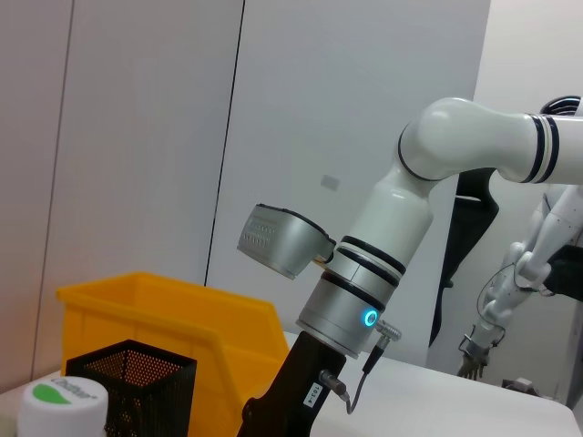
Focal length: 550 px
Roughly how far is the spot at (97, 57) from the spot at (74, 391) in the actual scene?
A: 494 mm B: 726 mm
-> A
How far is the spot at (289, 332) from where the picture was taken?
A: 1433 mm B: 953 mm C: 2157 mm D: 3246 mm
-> B
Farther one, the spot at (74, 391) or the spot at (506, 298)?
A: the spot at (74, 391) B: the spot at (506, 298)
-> B
